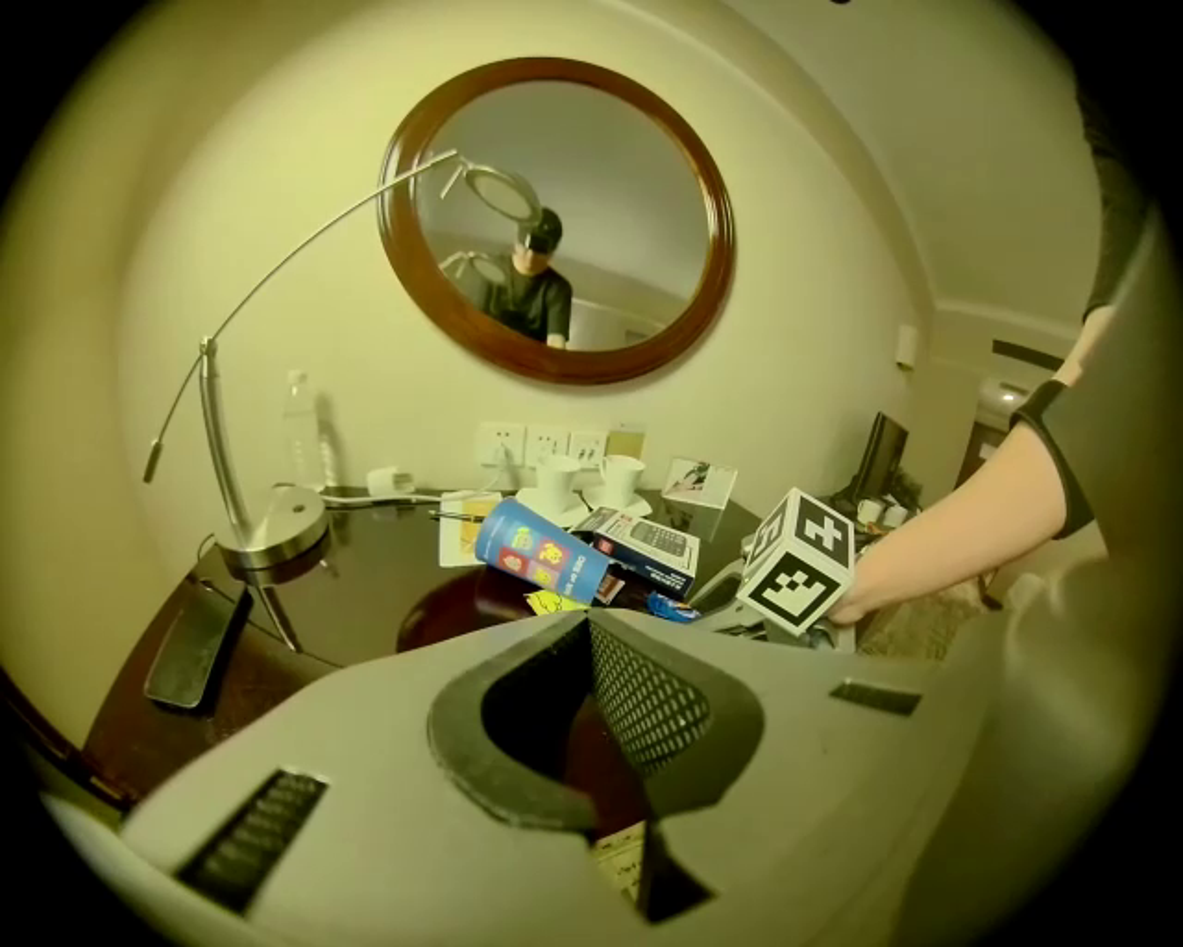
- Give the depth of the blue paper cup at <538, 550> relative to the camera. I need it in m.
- around 0.313 m
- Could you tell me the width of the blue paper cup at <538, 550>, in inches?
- around 2.9 in
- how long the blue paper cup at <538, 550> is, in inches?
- around 6.1 in
